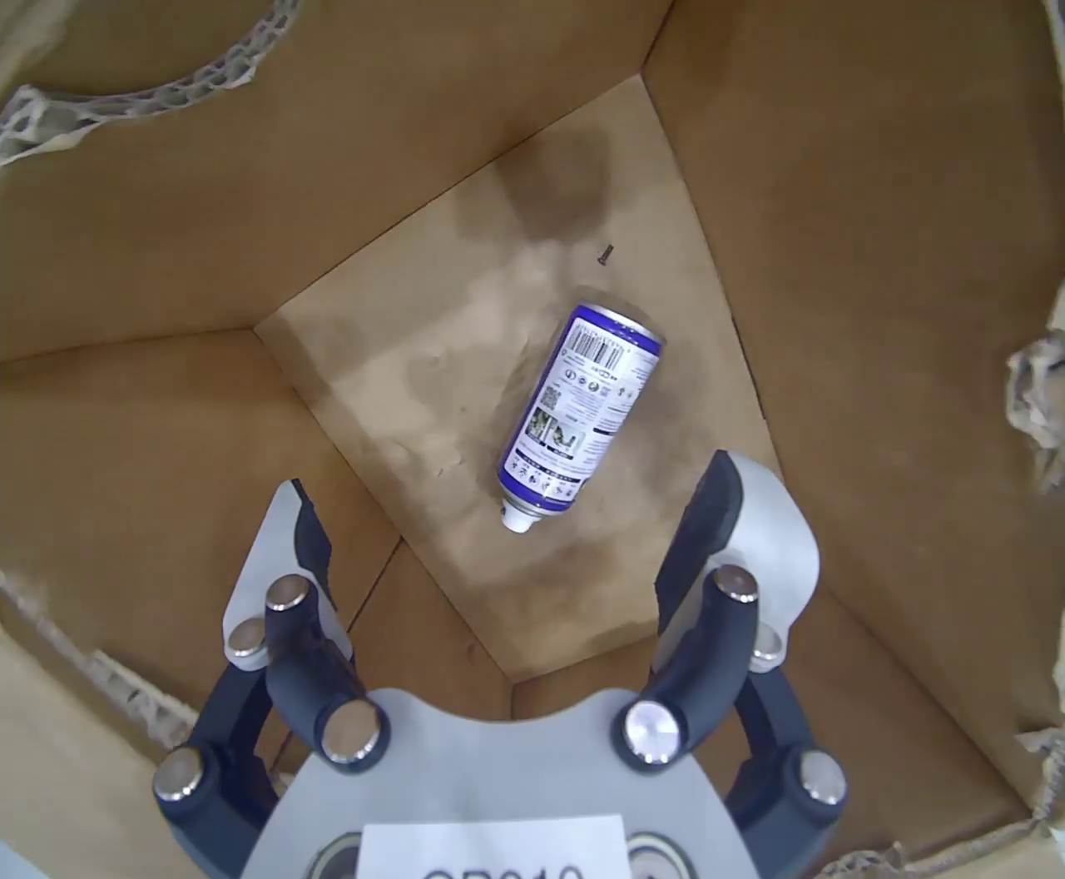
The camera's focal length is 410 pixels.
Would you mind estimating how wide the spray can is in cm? 3.9cm
